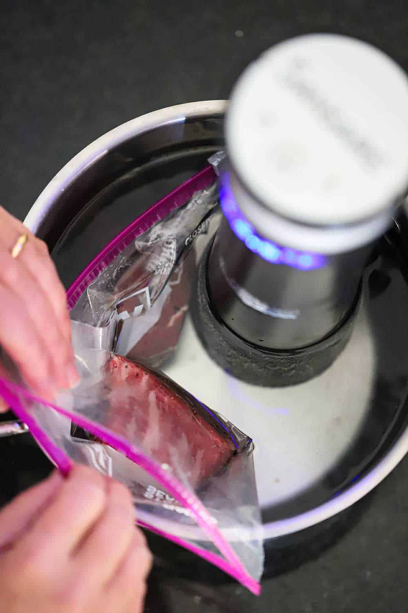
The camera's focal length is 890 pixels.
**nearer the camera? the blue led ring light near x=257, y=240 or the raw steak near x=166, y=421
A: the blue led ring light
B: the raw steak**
A: the blue led ring light

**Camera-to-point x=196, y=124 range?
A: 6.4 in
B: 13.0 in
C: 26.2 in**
C: 26.2 in

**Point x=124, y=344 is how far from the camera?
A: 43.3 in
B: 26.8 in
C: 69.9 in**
B: 26.8 in

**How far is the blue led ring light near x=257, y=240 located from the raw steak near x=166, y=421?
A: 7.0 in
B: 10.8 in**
A: 7.0 in

